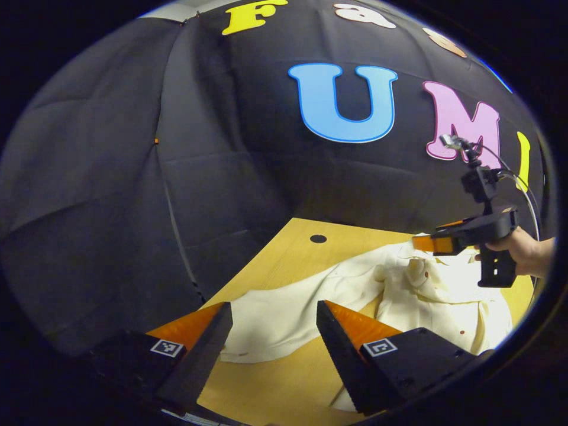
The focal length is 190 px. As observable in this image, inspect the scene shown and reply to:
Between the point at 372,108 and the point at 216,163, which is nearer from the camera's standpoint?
the point at 372,108

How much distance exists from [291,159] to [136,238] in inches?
24.29

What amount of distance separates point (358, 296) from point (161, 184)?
67.9 centimetres

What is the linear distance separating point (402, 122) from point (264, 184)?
551mm

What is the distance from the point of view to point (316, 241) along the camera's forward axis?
60.5cm

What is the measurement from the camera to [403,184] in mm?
518

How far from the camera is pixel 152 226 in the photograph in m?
0.538

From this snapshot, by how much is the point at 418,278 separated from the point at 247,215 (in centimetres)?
66.5

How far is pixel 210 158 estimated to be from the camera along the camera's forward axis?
616 mm

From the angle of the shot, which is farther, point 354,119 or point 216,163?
point 216,163

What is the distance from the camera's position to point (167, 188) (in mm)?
555

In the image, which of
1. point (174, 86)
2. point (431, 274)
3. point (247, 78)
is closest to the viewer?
point (431, 274)

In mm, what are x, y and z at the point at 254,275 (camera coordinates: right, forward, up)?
(-73, 450, -179)

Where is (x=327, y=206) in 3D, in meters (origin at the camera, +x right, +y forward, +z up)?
(0.160, 0.681, 0.029)

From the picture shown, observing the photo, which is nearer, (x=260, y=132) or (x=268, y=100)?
(x=268, y=100)

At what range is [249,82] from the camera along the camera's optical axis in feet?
1.636

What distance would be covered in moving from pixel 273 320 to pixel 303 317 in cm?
5.7

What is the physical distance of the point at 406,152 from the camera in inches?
18.13

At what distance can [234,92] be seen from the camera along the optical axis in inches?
20.97

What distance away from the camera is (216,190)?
673 mm

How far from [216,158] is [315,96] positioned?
41.8cm

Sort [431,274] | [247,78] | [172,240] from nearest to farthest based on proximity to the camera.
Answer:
[431,274]
[247,78]
[172,240]

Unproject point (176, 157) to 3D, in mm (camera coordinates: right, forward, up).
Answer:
(-363, 541, 216)
